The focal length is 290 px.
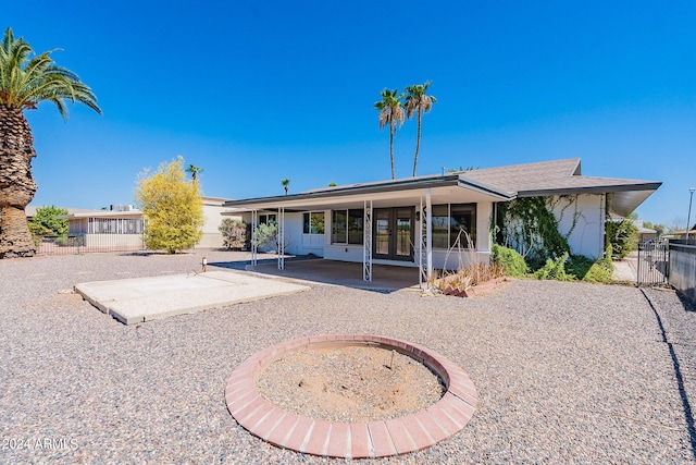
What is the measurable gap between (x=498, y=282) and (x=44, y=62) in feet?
68.3

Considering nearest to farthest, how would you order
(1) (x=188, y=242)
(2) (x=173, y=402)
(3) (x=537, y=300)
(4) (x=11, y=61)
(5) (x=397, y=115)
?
(2) (x=173, y=402)
(3) (x=537, y=300)
(4) (x=11, y=61)
(1) (x=188, y=242)
(5) (x=397, y=115)

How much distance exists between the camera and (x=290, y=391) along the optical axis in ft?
9.57

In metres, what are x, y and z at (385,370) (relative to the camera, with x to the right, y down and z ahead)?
(0.44, 1.62, 3.41)

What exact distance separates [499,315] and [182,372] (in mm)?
5300

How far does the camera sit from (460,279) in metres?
7.69

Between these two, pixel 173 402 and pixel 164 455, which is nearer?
pixel 164 455

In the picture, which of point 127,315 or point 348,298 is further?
point 348,298

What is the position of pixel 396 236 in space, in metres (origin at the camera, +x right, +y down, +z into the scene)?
(2.15, 0.19, 12.93)

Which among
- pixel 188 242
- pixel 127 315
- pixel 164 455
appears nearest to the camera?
pixel 164 455

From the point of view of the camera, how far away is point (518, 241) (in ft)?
36.5

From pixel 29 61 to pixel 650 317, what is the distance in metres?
23.4

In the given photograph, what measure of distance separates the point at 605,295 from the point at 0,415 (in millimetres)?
10494

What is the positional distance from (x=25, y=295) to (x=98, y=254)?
14.0 metres

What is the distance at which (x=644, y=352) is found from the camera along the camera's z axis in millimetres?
3904

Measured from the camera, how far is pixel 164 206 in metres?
17.9

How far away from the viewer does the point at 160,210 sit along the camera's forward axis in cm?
1789

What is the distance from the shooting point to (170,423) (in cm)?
238

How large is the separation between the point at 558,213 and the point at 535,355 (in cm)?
880

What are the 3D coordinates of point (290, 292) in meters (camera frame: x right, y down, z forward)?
(-1.45, 1.52, 7.38)

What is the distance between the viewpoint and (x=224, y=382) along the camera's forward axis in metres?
3.02

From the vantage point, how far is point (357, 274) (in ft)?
34.7

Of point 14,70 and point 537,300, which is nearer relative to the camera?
point 537,300
